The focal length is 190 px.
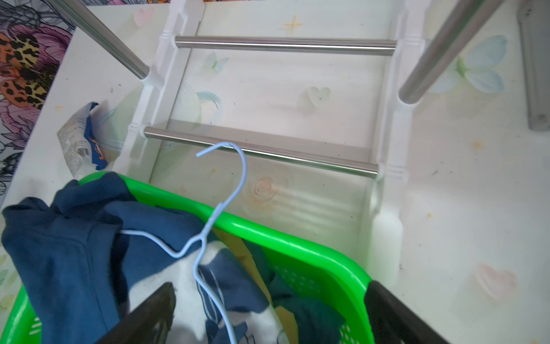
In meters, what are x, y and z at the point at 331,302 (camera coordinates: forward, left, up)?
(0.208, -0.066, -0.123)

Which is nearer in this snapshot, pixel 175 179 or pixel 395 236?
pixel 395 236

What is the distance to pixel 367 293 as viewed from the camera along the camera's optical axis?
0.091m

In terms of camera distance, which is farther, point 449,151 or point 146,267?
point 449,151

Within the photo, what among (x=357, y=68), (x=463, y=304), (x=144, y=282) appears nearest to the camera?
(x=144, y=282)

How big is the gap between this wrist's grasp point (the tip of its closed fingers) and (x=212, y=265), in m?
0.086

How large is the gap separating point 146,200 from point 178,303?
0.114 meters

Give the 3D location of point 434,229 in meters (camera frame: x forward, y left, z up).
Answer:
(0.232, -0.198, -0.055)

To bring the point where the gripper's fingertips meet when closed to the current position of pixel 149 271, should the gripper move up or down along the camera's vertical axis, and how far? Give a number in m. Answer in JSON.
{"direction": "down", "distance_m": 0.021}

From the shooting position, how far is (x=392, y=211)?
205 mm

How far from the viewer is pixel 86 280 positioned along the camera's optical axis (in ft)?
0.561

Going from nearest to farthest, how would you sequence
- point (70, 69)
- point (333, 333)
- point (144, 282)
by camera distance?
point (144, 282) < point (333, 333) < point (70, 69)

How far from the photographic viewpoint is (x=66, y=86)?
1.385 ft

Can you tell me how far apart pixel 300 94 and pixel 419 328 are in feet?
0.961

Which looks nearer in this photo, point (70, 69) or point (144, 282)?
point (144, 282)

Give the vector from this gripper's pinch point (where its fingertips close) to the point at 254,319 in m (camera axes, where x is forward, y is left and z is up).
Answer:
(0.063, 0.013, -0.056)

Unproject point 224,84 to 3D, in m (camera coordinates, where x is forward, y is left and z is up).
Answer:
(0.336, 0.079, 0.155)

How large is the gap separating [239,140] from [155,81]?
0.162 m

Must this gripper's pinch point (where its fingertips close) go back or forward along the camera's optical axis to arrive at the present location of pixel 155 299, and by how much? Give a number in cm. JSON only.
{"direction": "back", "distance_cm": 1.7}

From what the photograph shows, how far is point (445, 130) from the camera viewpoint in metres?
0.249

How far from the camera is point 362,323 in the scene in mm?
152

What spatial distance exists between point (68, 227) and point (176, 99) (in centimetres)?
24.7

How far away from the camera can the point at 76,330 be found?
6.41 inches

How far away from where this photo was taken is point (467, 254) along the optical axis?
0.221 m

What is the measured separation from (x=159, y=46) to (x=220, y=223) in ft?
1.039

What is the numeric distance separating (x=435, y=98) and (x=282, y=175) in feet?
0.748

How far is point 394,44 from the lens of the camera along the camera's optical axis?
0.808ft
